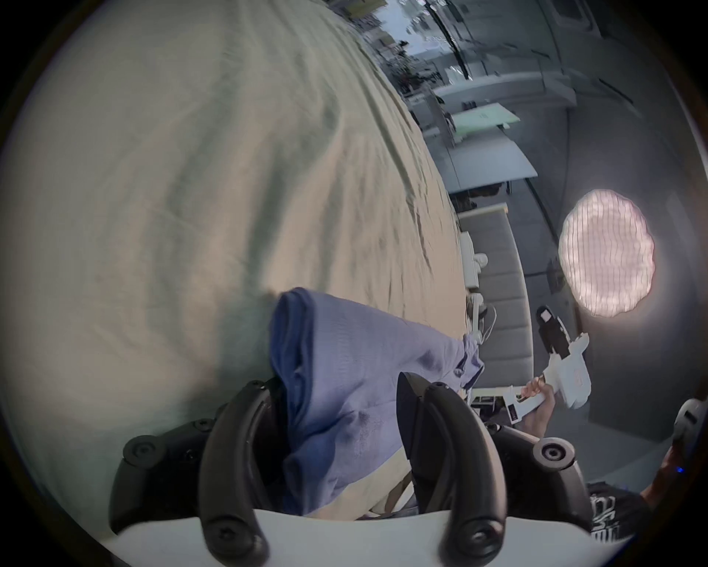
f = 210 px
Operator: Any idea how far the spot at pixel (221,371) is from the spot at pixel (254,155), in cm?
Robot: They're about 12 cm apart.
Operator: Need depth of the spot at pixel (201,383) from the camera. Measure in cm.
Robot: About 7 cm from the camera.
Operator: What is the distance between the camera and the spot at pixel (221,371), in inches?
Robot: The camera is 3 in from the spot at pixel (221,371).
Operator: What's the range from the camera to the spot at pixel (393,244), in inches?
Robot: 10 in or so.
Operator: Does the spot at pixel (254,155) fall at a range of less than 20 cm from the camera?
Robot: yes
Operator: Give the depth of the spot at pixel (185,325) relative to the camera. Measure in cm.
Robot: Around 7 cm.
